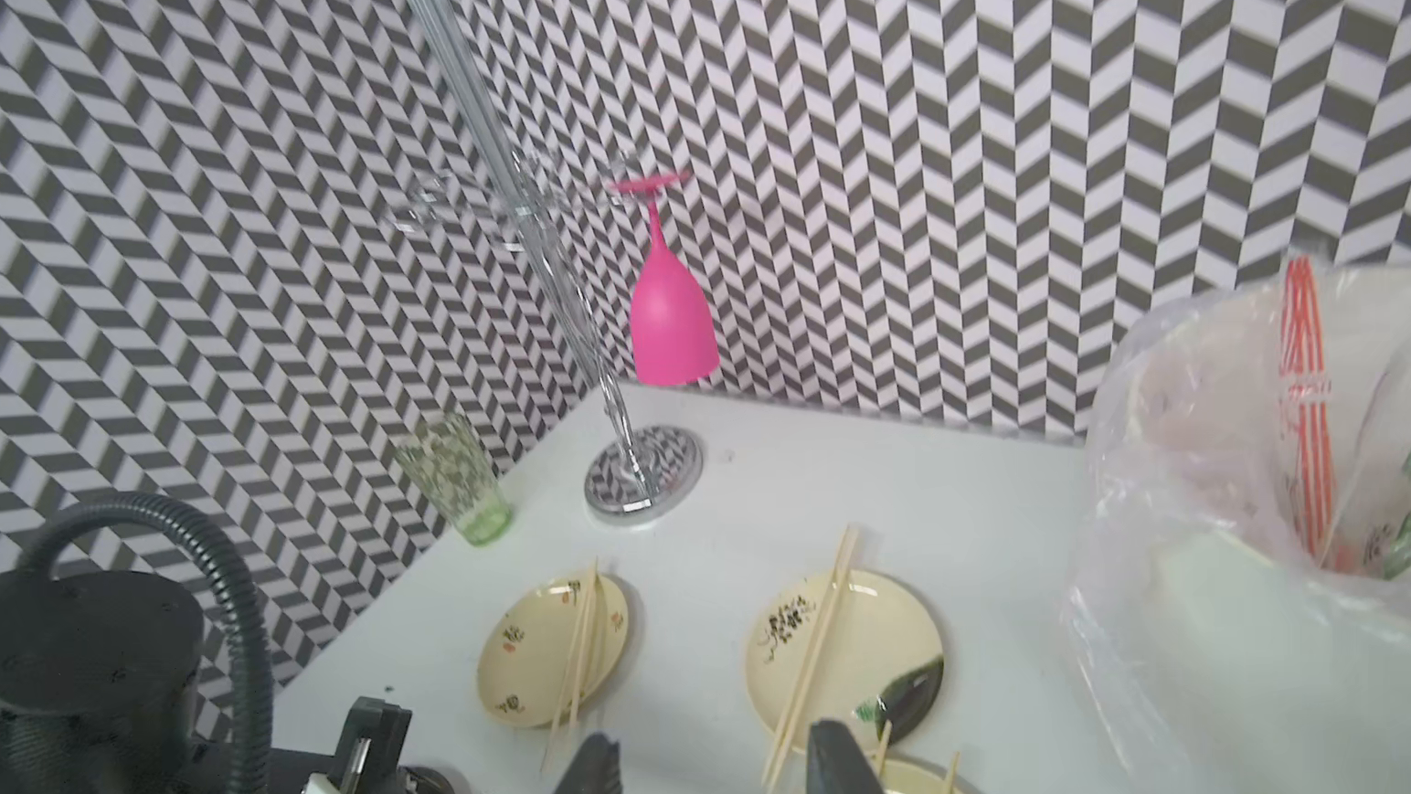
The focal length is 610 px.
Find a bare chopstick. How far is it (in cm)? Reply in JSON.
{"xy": [845, 546], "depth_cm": 55.8}
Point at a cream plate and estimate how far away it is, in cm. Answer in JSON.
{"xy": [523, 656], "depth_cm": 57.4}
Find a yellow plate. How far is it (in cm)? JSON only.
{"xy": [882, 641], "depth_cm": 48.1}
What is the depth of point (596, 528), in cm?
68.4
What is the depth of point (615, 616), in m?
0.579
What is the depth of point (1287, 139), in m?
0.373
